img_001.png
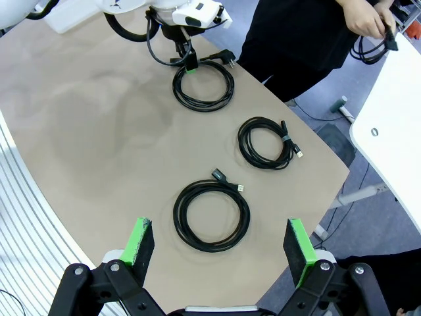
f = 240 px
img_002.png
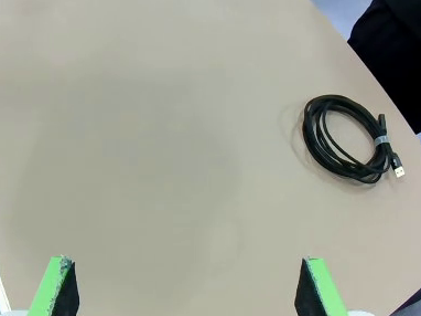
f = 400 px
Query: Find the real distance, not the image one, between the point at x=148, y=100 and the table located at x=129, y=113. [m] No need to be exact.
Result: ~0.03 m
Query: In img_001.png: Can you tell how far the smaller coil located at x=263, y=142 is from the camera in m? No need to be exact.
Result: ~0.56 m
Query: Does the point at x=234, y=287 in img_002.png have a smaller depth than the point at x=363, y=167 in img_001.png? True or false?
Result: true
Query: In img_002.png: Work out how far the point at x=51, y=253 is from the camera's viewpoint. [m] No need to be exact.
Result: ~0.38 m
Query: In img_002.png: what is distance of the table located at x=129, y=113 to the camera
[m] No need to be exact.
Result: ~0.48 m
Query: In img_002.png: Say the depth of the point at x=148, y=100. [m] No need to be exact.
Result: ~0.49 m
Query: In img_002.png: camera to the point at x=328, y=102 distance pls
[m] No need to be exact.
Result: ~0.54 m
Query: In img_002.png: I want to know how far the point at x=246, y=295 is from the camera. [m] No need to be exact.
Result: ~0.40 m
